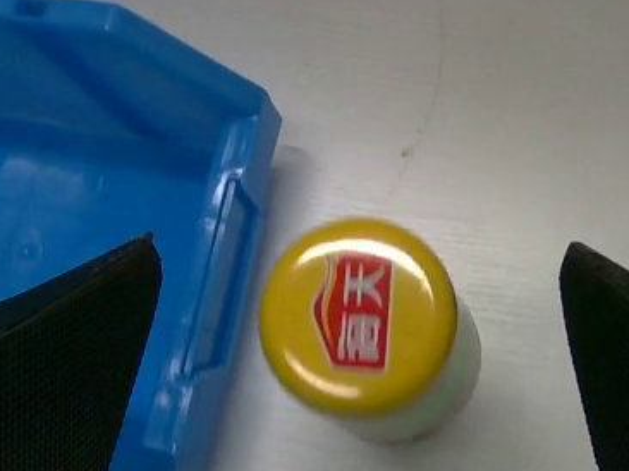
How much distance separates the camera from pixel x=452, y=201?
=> 30.3 cm
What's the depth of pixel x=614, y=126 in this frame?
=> 29.8 cm
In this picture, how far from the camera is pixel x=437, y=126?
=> 31.3 cm
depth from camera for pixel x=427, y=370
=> 10.7 cm
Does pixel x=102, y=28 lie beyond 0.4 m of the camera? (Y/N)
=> N
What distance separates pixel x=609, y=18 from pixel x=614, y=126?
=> 5.7 cm
